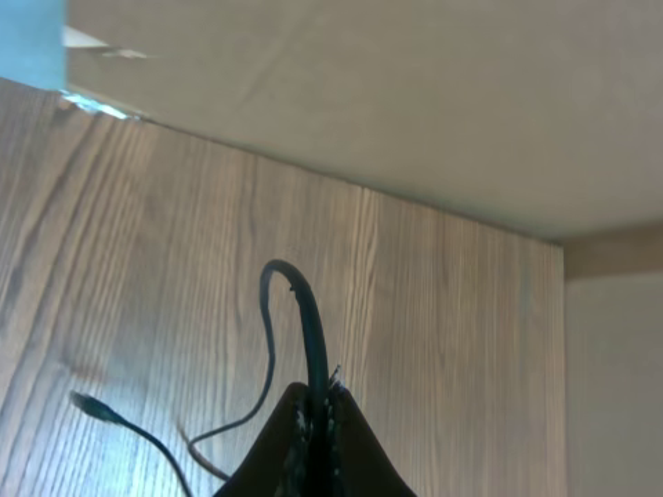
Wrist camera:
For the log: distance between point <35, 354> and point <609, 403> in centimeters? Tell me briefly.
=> The distance separating point <35, 354> and point <609, 403> is roughly 72.6 cm.
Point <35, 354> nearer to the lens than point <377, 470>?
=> No.
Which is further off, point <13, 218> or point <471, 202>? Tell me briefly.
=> From the camera's viewpoint, the farther of point <13, 218> and point <471, 202> is point <471, 202>.
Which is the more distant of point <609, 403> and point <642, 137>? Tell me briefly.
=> Comparing point <642, 137> and point <609, 403>, the more distant object is point <609, 403>.
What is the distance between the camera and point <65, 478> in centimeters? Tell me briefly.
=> The depth of point <65, 478> is 38.3 cm.
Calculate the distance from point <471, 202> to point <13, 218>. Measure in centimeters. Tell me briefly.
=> Point <471, 202> and point <13, 218> are 52.9 cm apart.
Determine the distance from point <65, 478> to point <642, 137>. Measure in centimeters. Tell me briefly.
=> The distance of point <65, 478> from point <642, 137> is about 60.8 cm.
